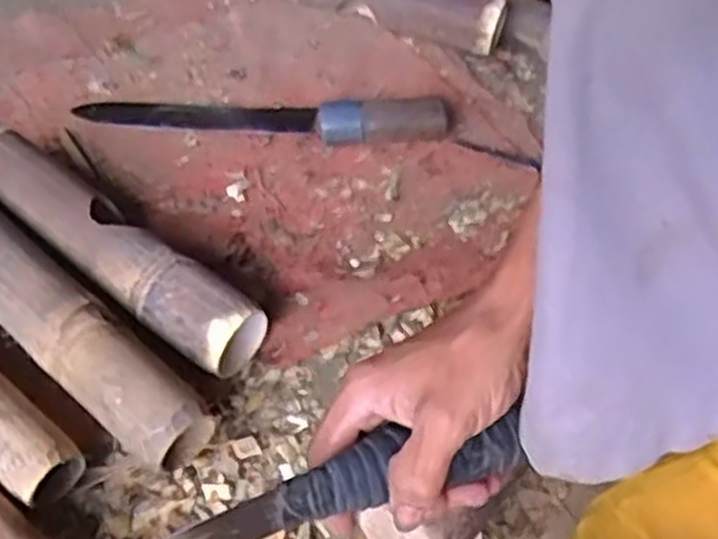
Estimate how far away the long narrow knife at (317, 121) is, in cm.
74.5
